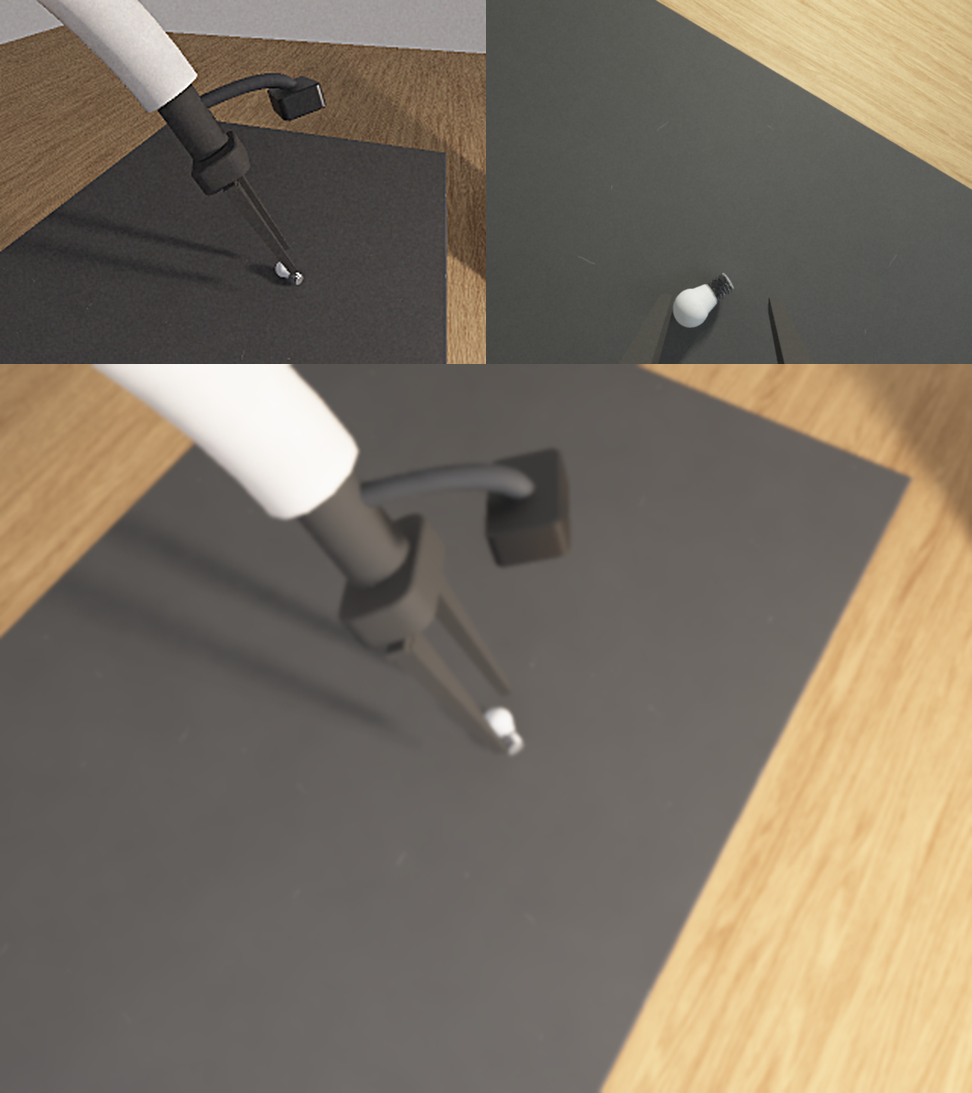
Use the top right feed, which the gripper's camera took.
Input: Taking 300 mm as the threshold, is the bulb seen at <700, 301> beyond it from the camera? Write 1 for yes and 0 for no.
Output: 0
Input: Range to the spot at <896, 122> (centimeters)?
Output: 136.7 cm
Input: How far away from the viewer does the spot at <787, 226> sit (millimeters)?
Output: 206 mm
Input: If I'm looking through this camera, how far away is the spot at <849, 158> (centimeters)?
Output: 23.2 cm
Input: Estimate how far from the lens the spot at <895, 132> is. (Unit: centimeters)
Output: 135.0 cm
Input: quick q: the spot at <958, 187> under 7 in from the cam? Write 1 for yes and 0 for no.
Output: 0
